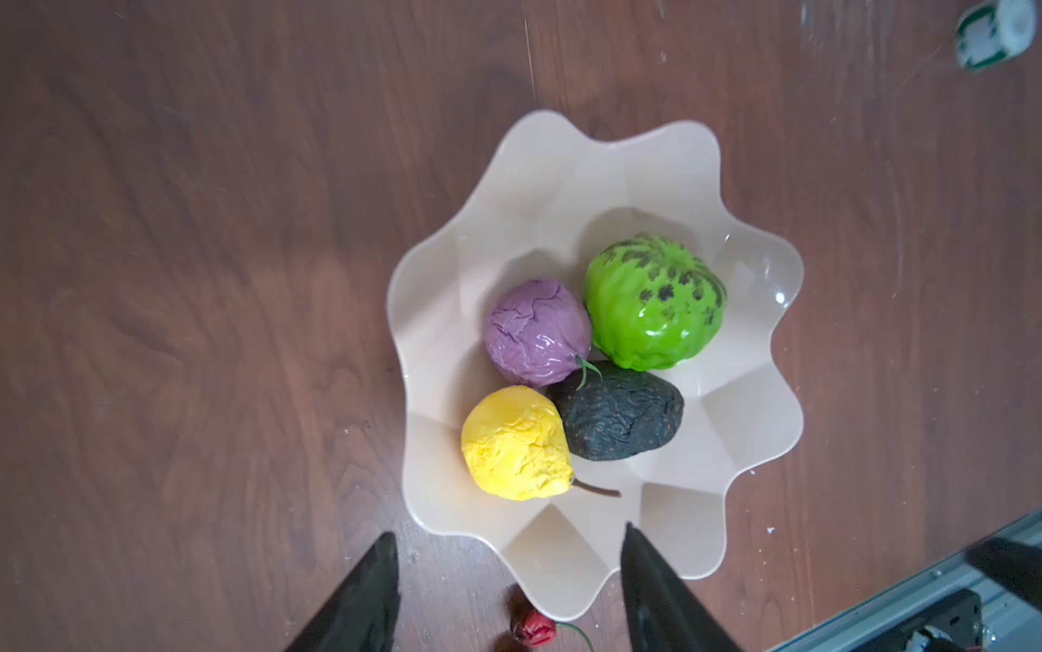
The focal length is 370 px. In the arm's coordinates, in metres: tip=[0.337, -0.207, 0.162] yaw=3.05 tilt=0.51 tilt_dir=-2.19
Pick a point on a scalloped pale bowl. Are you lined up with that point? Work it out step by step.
Scalloped pale bowl: at (566, 193)
Spot straight below the gripper: (463, 434)
Gap right in the image ≈ 0.067 m
Gap up in the image ≈ 0.128 m
Image right, in the arm's axes = (cos(yaw), sin(yaw)) = (cos(3.05), sin(3.05)) = (-0.996, 0.091)
Image up, in the arm's axes = (-sin(yaw), cos(yaw)) = (-0.091, -0.996)
Move = gap right · image right + gap up · image up = 0.067 · (-0.996, 0.091) + 0.128 · (-0.091, -0.996) = (-0.078, -0.121) m
New position = tip + move = (0.337, -0.207) + (-0.078, -0.121) = (0.259, -0.328) m
Length of the move = √((-0.078)² + (-0.121)²) = 0.144 m
Lined up (within 0.02 m)? 0.144 ≥ 0.02, so no
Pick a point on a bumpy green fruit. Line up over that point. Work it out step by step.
Bumpy green fruit: at (656, 297)
Spot straight below the gripper: (463, 434)
Gap right in the image ≈ 0.093 m
Gap up in the image ≈ 0.065 m
Image right, in the arm's axes = (cos(yaw), sin(yaw)) = (cos(3.05), sin(3.05)) = (-0.996, 0.091)
Image up, in the arm's axes = (-sin(yaw), cos(yaw)) = (-0.091, -0.996)
Move = gap right · image right + gap up · image up = 0.093 · (-0.996, 0.091) + 0.065 · (-0.091, -0.996) = (-0.099, -0.056) m
New position = tip + move = (0.337, -0.207) + (-0.099, -0.056) = (0.238, -0.263) m
Length of the move = √((-0.099)² + (-0.056)²) = 0.114 m
Lined up already (within 0.02 m)? 0.114 ≥ 0.02, so no
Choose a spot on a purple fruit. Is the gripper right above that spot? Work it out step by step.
Purple fruit: at (537, 324)
Spot straight below the gripper: (463, 434)
Gap right in the image ≈ 0.037 m
Gap up in the image ≈ 0.053 m
Image right, in the arm's axes = (cos(yaw), sin(yaw)) = (cos(3.05), sin(3.05)) = (-0.996, 0.091)
Image up, in the arm's axes = (-sin(yaw), cos(yaw)) = (-0.091, -0.996)
Move = gap right · image right + gap up · image up = 0.037 · (-0.996, 0.091) + 0.053 · (-0.091, -0.996) = (-0.042, -0.049) m
New position = tip + move = (0.337, -0.207) + (-0.042, -0.049) = (0.295, -0.256) m
Length of the move = √((-0.042)² + (-0.049)²) = 0.065 m
Lined up (within 0.02 m)? 0.065 ≥ 0.02, so no
